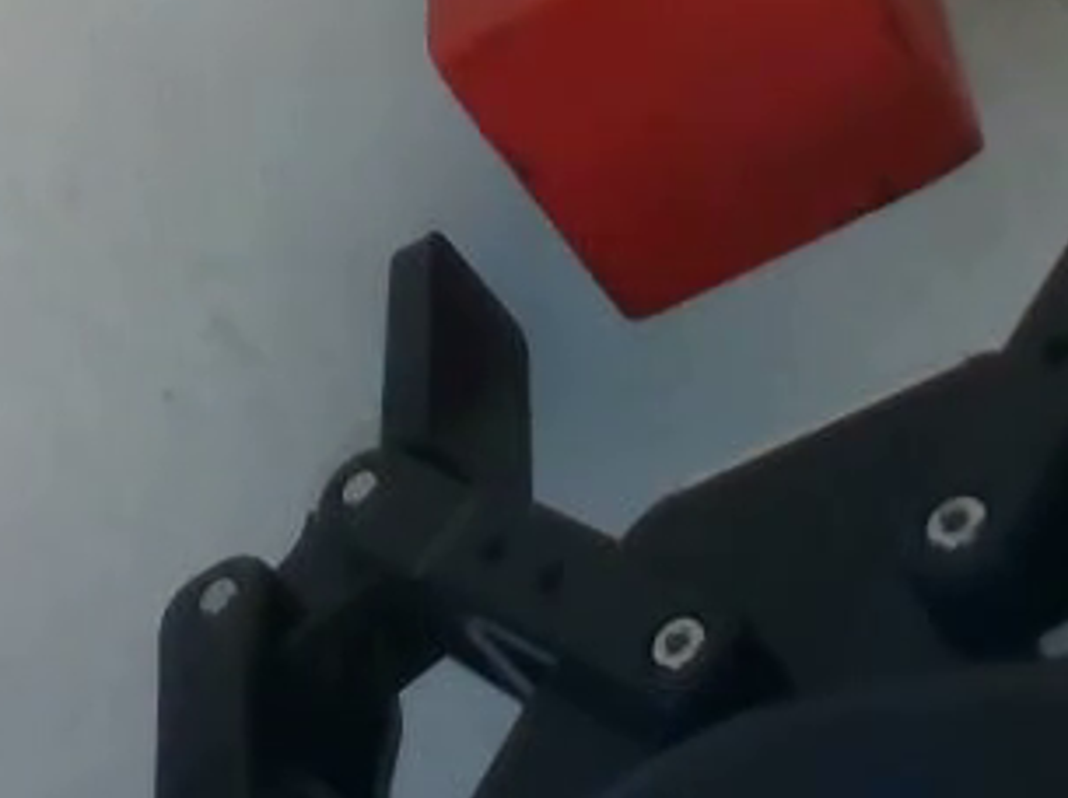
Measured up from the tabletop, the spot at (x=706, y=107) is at 52 millimeters.
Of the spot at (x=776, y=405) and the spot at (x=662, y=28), the spot at (x=662, y=28) is higher.
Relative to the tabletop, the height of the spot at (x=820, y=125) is 52 millimeters.
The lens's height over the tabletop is 253 millimeters.
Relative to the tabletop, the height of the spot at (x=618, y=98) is 52 millimeters.
